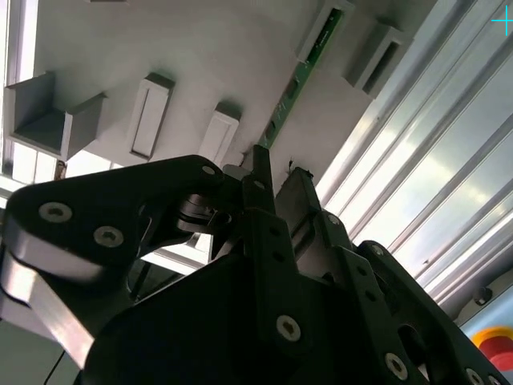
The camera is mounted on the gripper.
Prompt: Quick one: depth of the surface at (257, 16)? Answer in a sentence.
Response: It's 0.181 meters away.

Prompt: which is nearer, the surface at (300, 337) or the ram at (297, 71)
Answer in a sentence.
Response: The surface at (300, 337) is closer to the camera.

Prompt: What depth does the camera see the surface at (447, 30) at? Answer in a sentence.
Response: I'd say 0.189 meters.

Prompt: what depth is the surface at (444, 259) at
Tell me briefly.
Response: About 0.281 meters.

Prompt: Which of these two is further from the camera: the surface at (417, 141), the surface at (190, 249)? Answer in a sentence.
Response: The surface at (190, 249) is more distant.

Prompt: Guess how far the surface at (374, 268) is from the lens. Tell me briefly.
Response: Close to 0.112 meters.

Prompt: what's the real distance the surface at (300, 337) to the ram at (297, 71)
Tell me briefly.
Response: 0.166 meters or so.

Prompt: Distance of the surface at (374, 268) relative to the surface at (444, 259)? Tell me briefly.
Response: Close to 0.214 meters.

